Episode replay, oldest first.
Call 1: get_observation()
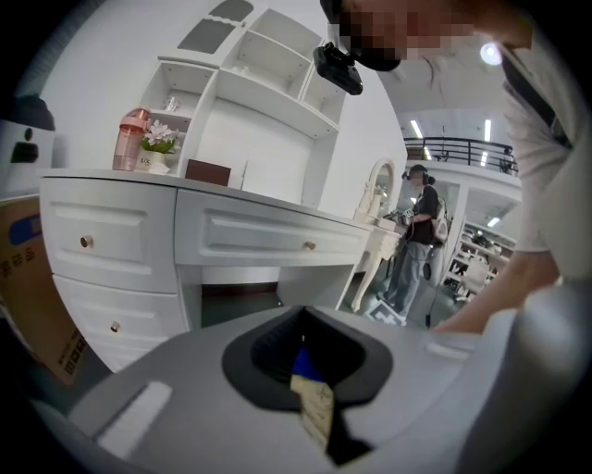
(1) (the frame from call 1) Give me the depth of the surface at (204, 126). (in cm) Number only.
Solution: 53.8
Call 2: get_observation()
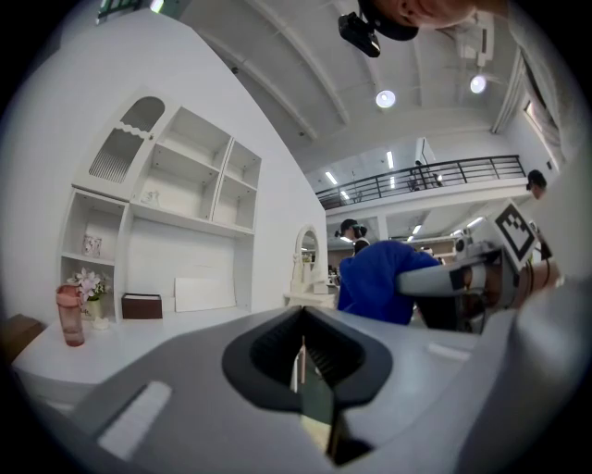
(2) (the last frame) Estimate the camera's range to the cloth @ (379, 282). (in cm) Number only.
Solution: 12.7
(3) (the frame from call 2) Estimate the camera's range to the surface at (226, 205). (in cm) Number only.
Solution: 98.8
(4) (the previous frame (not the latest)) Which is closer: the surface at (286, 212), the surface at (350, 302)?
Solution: surface at (286, 212)
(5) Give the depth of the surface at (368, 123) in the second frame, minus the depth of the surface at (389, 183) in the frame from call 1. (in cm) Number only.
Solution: 228.2
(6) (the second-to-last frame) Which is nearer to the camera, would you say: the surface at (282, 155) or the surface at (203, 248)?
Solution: surface at (203, 248)
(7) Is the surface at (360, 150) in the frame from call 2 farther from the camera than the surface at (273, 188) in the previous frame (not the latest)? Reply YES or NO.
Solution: YES.
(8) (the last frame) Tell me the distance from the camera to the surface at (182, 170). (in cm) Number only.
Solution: 65.1
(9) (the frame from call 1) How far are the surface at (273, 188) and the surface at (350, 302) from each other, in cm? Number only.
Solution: 122.2
